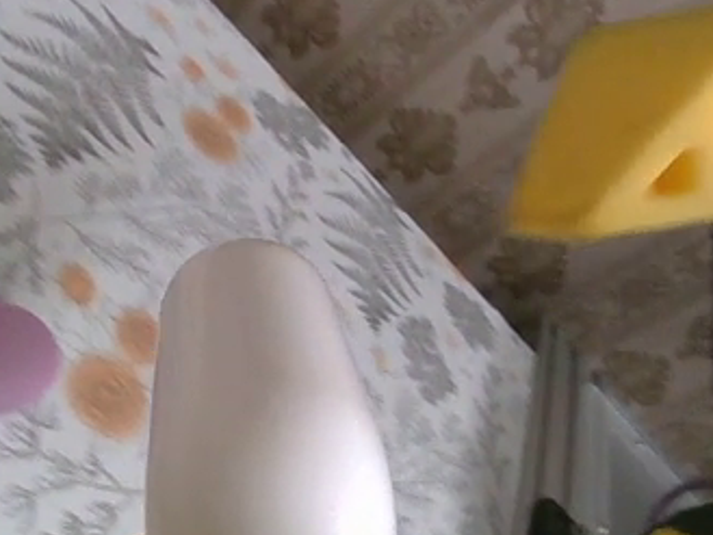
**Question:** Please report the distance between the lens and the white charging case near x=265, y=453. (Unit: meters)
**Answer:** about 0.064m

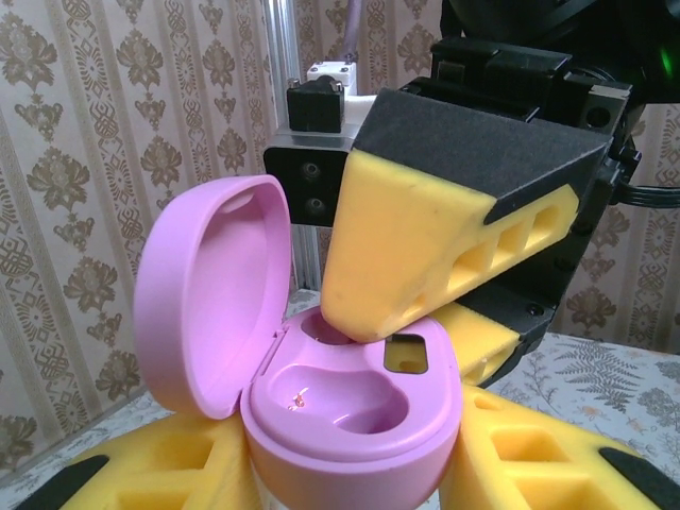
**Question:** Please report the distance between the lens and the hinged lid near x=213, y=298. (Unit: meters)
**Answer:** about 0.083m

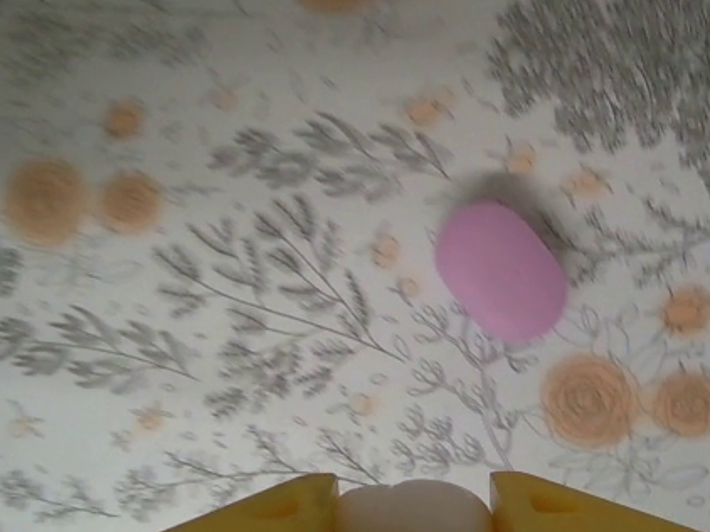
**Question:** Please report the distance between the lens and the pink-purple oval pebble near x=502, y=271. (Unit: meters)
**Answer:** about 0.252m

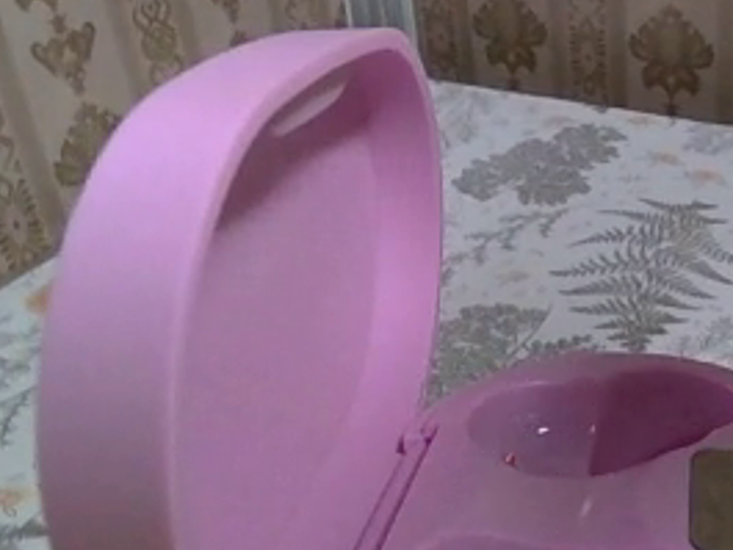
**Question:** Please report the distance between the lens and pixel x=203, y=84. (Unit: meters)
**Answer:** about 0.067m

